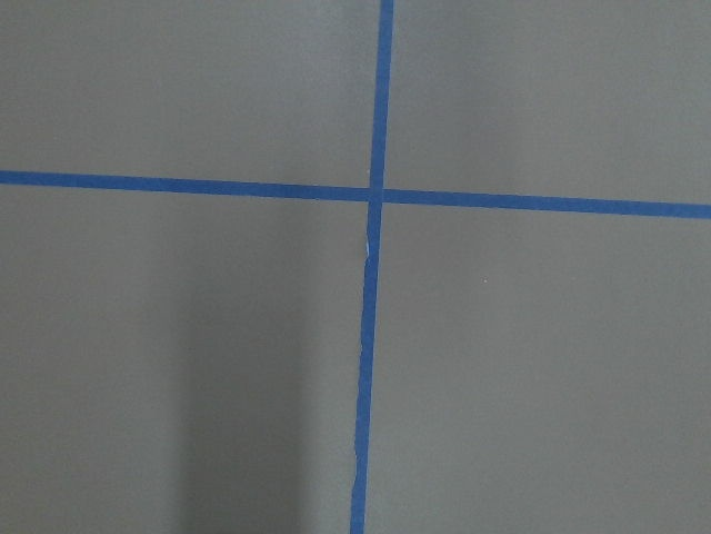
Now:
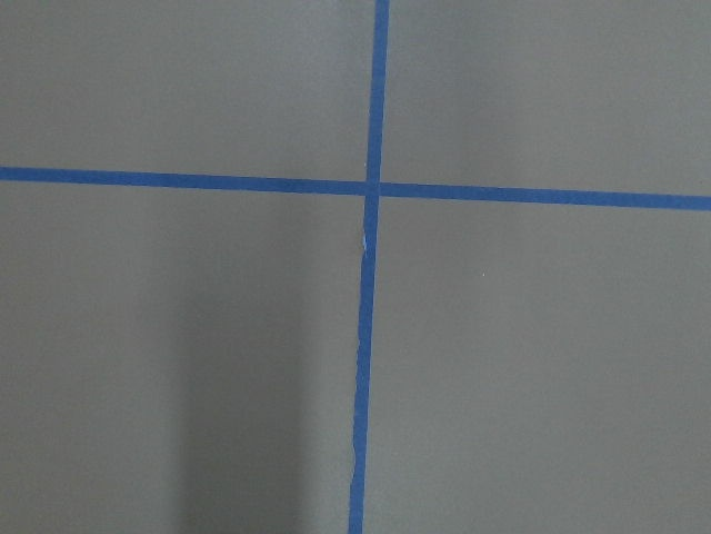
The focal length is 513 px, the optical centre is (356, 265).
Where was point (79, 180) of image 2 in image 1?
[84, 185]
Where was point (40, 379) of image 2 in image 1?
[44, 383]
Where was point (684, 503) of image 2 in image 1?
[683, 509]
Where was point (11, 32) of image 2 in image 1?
[17, 37]
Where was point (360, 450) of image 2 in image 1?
[362, 454]
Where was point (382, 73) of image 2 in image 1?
[386, 81]
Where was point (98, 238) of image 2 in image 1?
[102, 242]
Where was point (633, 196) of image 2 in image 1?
[634, 204]
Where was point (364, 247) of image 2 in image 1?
[367, 253]
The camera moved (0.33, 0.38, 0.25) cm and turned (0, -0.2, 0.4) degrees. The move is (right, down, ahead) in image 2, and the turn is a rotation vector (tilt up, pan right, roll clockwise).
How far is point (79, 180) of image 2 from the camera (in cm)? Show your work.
Same point in image 1: (84, 185)
Lens distortion: small
With the camera's turn undone = (84, 185) rotated by (0, 0.2, -0.4) degrees = (86, 187)
Shift in x = 86 - 79 = 7 px, too small to triangulate
Depth by eye ~ 37.1 cm
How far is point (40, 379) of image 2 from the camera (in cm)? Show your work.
Same point in image 1: (44, 383)
Lens distortion: small
With the camera's turn undone = (44, 383) rotated by (0, 0.2, -0.4) degrees = (47, 385)
Shift in x = 47 - 40 = 7 px, too small to triangulate
Depth by eye ~ 36.6 cm
